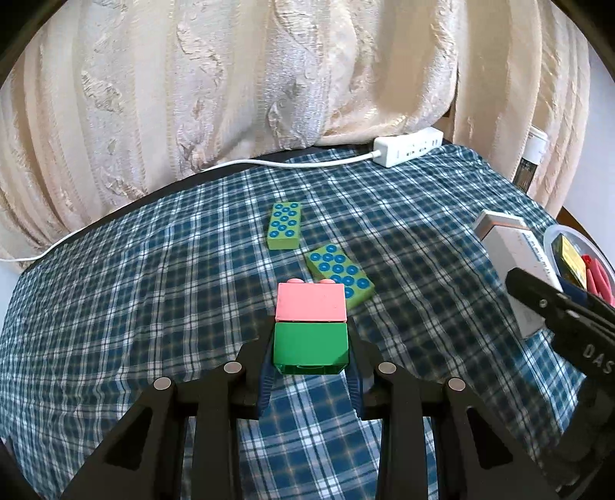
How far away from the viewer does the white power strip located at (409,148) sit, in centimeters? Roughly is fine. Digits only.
34
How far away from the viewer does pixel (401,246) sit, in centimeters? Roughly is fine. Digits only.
23
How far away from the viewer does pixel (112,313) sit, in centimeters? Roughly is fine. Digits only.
19
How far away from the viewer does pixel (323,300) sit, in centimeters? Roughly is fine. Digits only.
11
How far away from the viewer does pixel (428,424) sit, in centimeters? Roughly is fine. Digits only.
12
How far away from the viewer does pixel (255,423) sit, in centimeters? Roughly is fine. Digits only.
13
